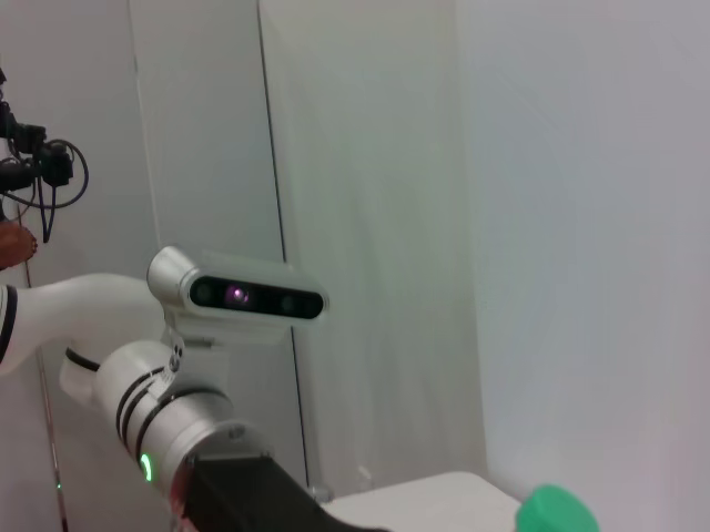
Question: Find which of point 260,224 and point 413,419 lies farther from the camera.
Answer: point 260,224

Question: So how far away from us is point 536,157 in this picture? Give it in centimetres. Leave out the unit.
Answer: 73

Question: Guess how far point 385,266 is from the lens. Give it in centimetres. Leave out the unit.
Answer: 140

